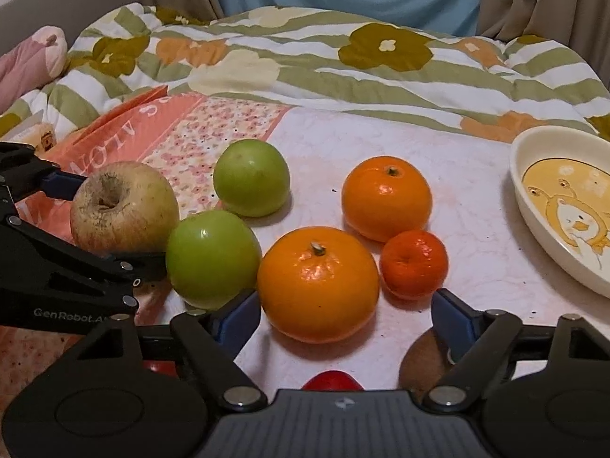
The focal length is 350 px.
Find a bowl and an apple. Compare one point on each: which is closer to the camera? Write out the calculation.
Bowl: at (605, 218), depth ~ 24.1 cm
Apple: at (250, 173), depth ~ 21.5 cm
Compare the depths: 21.5 < 24.1
Answer: apple
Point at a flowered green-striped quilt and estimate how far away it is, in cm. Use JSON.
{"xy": [321, 59], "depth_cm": 86.1}
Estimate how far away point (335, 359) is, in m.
0.17
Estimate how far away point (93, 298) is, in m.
0.11
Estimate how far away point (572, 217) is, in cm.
24.1
